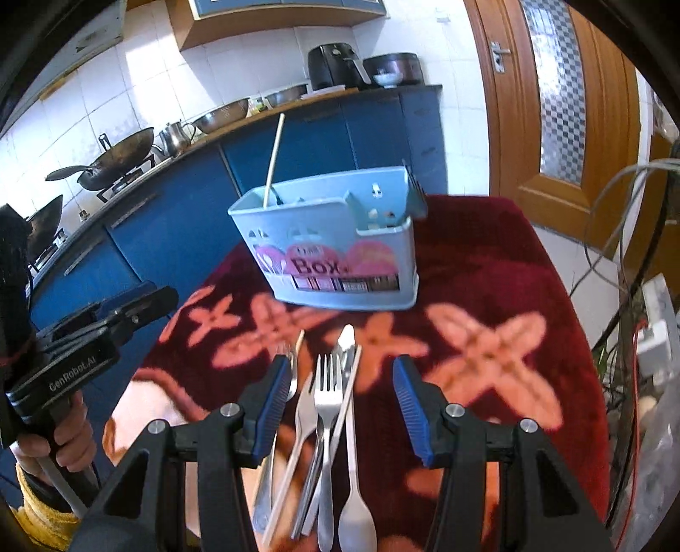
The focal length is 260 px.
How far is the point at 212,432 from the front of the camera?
0.064 metres

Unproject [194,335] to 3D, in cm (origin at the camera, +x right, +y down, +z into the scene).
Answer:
(-20.6, 5.6, 32.5)

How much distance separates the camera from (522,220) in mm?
356

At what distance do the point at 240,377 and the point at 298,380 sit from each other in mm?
69

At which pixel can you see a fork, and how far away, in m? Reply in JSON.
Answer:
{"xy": [327, 407], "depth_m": 0.206}

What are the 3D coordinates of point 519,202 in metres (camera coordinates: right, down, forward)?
(1.036, -0.538, 1.188)

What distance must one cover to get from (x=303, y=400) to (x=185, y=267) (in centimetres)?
63.2

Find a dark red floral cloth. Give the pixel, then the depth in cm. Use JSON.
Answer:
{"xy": [489, 271], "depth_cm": 29.5}

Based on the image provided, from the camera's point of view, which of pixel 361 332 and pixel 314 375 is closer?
pixel 314 375

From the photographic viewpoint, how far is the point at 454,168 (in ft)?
4.537

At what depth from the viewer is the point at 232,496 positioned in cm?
4.4

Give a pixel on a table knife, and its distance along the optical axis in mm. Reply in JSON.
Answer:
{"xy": [305, 414], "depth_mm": 207}

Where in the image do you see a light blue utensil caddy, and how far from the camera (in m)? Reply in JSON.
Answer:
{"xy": [335, 250], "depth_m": 0.250}

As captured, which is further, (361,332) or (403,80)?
(403,80)

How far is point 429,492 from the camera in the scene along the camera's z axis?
14.1 cm

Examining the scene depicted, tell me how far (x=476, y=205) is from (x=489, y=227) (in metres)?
0.083

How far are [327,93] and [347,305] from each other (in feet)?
2.768

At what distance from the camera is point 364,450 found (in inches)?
7.09

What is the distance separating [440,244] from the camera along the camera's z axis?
0.358m

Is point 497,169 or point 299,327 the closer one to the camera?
point 299,327

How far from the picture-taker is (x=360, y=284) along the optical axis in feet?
0.916
